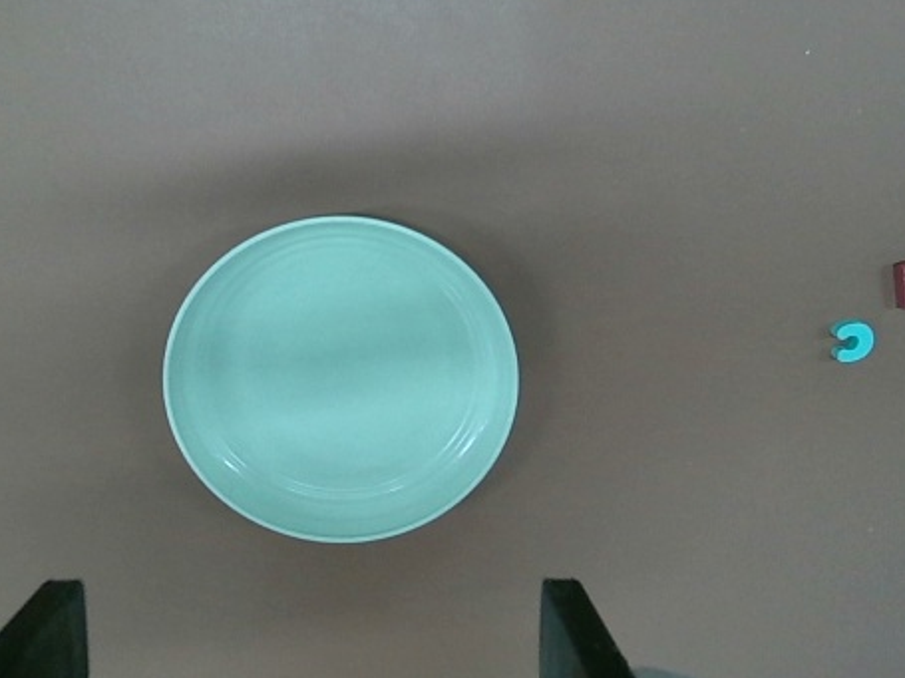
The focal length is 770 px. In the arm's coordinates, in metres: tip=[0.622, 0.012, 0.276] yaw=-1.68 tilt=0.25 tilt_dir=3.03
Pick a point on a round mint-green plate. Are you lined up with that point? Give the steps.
Round mint-green plate: pixel (343, 356)
Where the gripper would land: (343, 252)
Offset right in the image: about -0.002 m
Offset up in the image: about -0.063 m
Image right, in the arm's axes = (cos(yaw), sin(yaw)) = (cos(-1.68), sin(-1.68)) = (-0.109, -0.994)
Image up, in the arm's axes = (-sin(yaw), cos(yaw)) = (0.994, -0.109)
Move = offset right * image right + offset up * image up = -0.002 * (-0.109, -0.994) + (-0.063) * (0.994, -0.109) = (-0.062, 0.009) m
Goal = tip + move = (0.622, 0.012) + (-0.062, 0.009) = (0.560, 0.021) m
Length of the move = sqrt((-0.062)^2 + 0.009^2) = 0.063 m
Lined up (within 0.02 m)? 0.063 >= 0.02, so no
